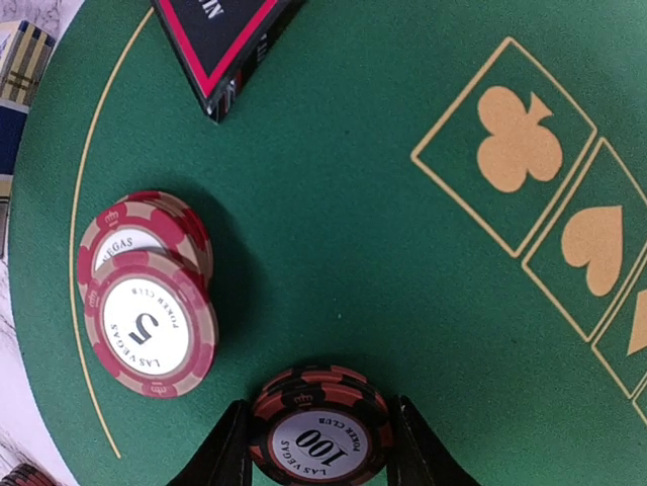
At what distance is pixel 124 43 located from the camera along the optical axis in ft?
0.299

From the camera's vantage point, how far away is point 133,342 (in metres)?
0.079

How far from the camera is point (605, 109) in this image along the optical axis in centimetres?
8.5

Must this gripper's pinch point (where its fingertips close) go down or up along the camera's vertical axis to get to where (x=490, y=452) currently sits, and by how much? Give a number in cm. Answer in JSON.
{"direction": "down", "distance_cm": 2.1}

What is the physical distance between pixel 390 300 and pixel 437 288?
13 mm

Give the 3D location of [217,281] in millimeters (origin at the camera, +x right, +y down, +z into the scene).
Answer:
(-27, 12, 94)

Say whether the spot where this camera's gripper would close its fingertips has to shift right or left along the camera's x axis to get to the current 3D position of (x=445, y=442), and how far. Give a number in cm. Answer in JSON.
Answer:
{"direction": "right", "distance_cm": 4.1}

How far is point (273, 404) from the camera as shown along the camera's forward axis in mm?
80

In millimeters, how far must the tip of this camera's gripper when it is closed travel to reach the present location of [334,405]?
18

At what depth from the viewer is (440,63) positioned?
8.7 cm

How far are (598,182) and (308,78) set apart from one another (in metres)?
0.098

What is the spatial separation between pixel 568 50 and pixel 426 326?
4.11 inches

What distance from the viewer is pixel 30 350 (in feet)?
0.328

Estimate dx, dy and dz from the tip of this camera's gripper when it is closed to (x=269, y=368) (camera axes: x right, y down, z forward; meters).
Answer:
(-0.014, -0.015, 0.001)

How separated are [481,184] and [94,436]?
6.30 inches

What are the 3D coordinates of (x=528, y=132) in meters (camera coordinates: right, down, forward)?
(0.063, -0.032, 0.087)

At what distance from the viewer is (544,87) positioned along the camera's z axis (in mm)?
86

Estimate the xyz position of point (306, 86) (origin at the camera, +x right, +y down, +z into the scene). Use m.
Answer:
(-0.002, -0.042, 0.090)

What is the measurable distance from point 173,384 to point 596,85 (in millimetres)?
161

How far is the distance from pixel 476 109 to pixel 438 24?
0.029 m

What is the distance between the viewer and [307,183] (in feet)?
0.300

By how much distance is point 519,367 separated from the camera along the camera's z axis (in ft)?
0.301
